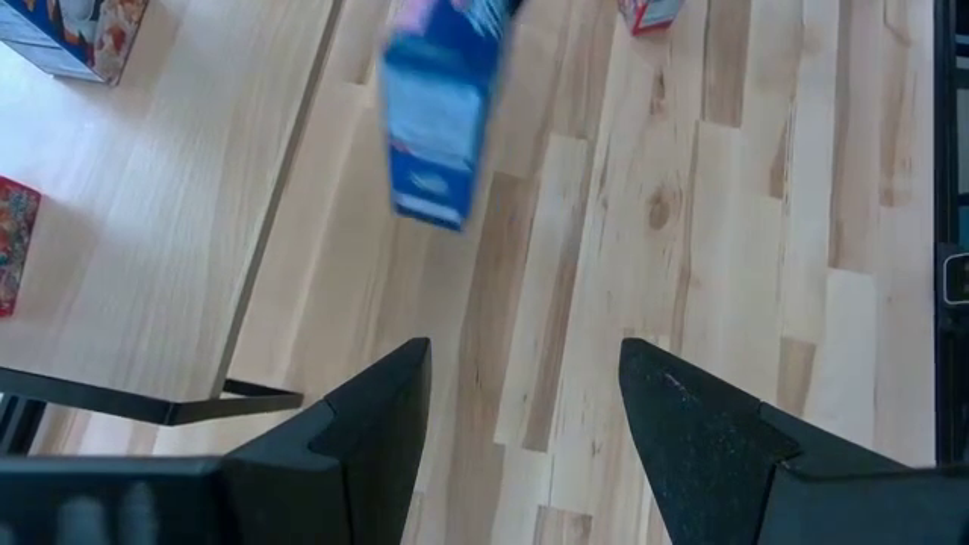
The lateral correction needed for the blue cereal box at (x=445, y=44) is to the left.
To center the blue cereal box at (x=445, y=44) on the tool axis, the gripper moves 2.5 cm to the left and 7.3 cm up.
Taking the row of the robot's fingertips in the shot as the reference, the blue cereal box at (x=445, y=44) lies above it.
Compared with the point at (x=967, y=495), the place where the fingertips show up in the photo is higher.
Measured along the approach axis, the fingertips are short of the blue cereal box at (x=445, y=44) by 8.7 cm.
